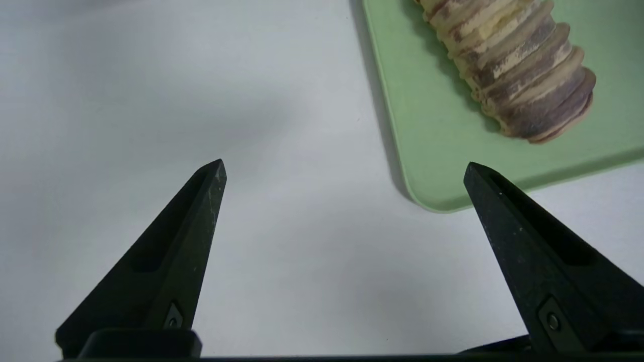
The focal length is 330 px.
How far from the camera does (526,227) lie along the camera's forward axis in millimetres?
86

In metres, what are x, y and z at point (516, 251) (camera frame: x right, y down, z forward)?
(0.055, 0.019, 0.090)

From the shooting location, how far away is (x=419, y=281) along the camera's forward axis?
0.928 ft

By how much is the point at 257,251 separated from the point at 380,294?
11.4 centimetres

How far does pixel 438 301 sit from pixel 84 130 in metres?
0.329

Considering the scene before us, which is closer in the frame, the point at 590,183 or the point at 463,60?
the point at 463,60

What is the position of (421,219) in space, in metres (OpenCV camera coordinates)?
(0.084, 0.030, 0.272)

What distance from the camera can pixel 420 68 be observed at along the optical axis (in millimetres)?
247

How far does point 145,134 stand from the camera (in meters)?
0.257

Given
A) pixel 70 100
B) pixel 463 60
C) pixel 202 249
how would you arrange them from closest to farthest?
pixel 202 249
pixel 463 60
pixel 70 100

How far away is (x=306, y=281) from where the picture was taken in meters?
0.282

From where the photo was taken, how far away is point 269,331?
29.1cm

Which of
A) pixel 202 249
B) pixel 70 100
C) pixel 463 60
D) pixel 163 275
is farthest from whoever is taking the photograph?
pixel 70 100

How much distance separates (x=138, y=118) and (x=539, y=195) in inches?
13.12

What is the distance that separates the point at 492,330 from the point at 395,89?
23.2 centimetres

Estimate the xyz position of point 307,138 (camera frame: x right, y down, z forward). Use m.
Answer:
(-0.011, -0.036, 0.259)

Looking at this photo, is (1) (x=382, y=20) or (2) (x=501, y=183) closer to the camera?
(2) (x=501, y=183)

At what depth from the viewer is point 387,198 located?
10.58 inches

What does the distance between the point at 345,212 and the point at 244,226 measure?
0.280ft

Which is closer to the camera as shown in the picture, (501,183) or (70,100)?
(501,183)

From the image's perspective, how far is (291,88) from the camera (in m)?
0.251

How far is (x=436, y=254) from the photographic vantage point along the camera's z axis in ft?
0.913

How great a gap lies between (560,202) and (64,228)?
16.50 inches
